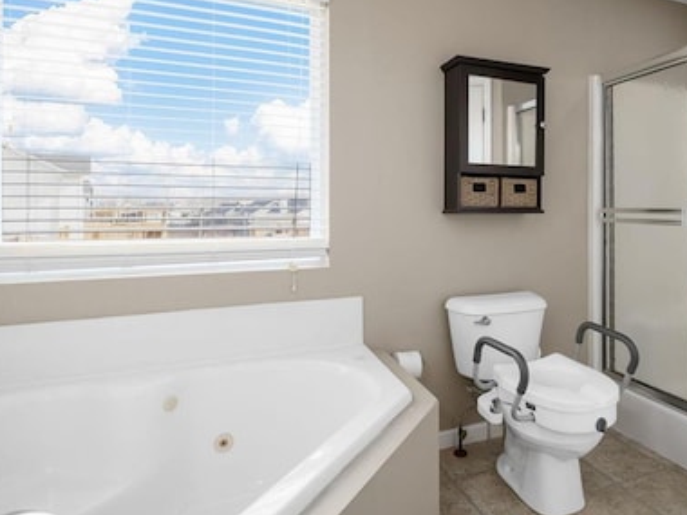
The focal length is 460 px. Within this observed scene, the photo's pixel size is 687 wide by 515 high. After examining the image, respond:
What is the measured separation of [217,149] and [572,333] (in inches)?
80.1

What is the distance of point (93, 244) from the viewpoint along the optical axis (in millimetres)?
1895

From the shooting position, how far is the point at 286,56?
1998 mm

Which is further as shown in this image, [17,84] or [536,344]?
[536,344]

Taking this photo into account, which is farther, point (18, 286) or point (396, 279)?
point (396, 279)

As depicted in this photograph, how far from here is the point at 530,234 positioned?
2.35m

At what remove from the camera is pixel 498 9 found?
7.12ft

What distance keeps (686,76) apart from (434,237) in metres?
1.44

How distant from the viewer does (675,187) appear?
79.3 inches

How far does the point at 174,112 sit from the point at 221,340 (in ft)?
3.03

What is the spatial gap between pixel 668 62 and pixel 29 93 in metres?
2.70

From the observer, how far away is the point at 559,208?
238 cm

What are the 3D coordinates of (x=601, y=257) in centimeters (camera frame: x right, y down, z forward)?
(146, 0, 243)

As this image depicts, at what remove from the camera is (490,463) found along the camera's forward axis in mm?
2168

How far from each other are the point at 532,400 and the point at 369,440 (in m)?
0.70

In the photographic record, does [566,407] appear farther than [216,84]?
No

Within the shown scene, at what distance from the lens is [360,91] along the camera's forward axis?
2.04 metres

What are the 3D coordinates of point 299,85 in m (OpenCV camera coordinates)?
(-0.18, -0.76, 2.02)

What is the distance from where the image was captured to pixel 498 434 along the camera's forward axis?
2.39 metres

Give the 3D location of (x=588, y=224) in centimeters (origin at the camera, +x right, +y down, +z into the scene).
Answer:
(139, -18, 242)

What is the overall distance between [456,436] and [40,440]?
1.65 m
